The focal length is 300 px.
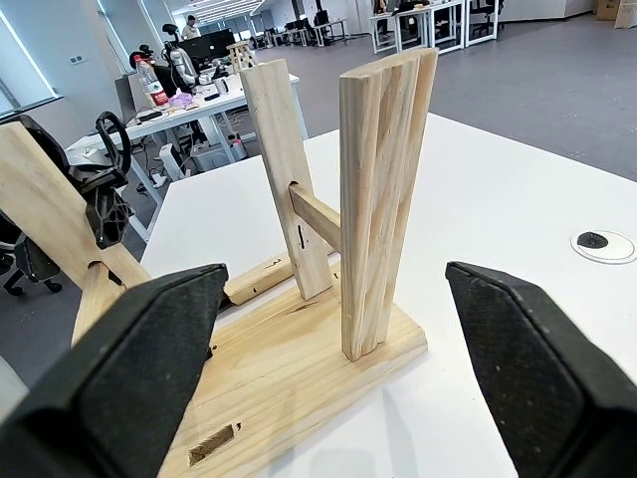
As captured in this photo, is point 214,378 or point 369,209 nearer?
point 369,209

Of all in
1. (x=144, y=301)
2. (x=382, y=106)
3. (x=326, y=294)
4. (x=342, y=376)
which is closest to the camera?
(x=144, y=301)

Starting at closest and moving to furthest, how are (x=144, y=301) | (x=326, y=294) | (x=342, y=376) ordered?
(x=144, y=301) → (x=342, y=376) → (x=326, y=294)

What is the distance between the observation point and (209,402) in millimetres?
262

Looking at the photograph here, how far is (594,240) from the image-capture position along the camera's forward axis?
329 millimetres

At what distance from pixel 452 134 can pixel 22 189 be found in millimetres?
670

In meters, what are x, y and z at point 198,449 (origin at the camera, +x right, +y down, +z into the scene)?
(-0.101, 0.150, 0.232)

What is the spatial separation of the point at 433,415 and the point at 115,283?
0.269m

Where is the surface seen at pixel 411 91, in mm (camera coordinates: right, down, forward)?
(30, -60, 112)

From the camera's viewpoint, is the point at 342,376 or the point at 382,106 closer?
the point at 382,106

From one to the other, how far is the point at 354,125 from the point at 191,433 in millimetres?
262

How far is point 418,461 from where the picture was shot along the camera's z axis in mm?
213

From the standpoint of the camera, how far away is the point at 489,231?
0.383 m

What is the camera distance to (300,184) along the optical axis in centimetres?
23.4

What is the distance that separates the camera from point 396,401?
0.246 metres

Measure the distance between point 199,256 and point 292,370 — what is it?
0.319 metres

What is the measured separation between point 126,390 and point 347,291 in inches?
5.47

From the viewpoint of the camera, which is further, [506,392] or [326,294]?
[326,294]

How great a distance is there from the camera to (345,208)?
0.480ft

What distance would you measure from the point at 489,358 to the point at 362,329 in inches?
5.72

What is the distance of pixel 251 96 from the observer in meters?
0.188

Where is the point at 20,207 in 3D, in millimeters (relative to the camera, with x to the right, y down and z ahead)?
(-208, -31, 200)

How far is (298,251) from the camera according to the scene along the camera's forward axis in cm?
27.9
